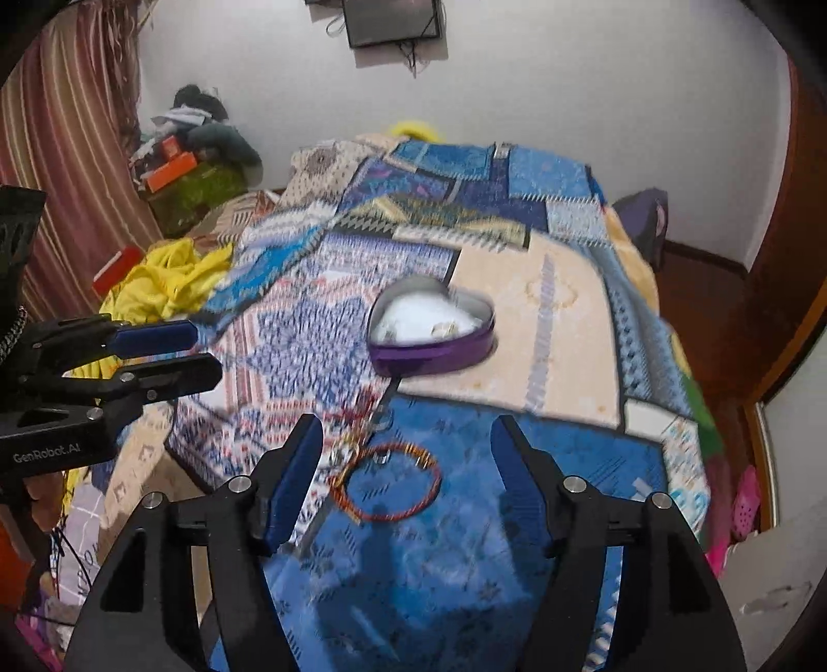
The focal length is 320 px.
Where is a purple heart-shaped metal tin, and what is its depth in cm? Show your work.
Pixel: (446, 355)
Opposite edges: (367, 330), (494, 318)
Apparent size = √((494 − 367)² + (330 − 318)²) = 128 px
Physical size ≈ 9.5 cm
Depth = focal length × physical size ÷ apparent size = 320 × 9.5 ÷ 128 = 23.8 cm
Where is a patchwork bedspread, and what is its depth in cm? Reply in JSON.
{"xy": [440, 589], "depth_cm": 13.1}
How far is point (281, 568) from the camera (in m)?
0.142
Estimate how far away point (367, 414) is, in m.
0.223
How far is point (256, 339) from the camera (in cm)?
26.9
